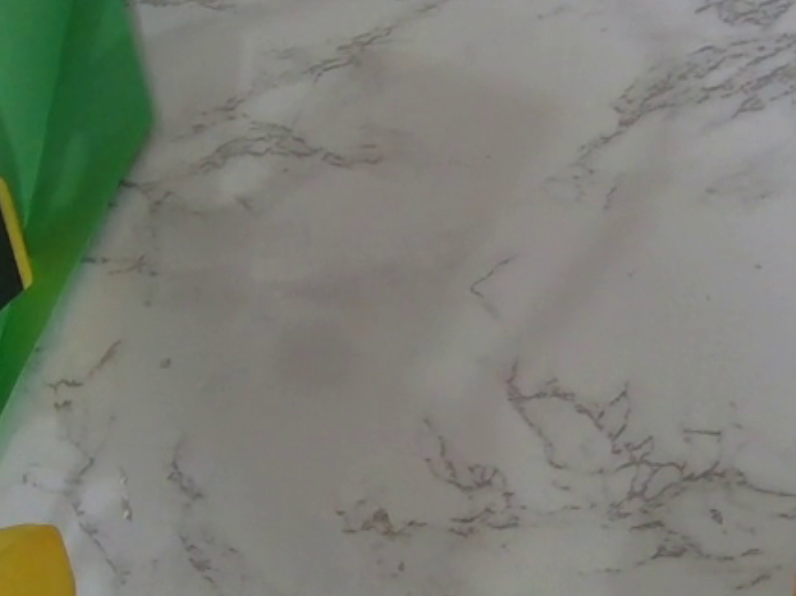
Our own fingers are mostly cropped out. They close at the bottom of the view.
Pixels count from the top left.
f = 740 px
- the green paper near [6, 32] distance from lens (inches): 10.2
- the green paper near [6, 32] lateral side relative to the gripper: left
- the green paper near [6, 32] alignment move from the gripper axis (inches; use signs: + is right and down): -6.0, -1.8
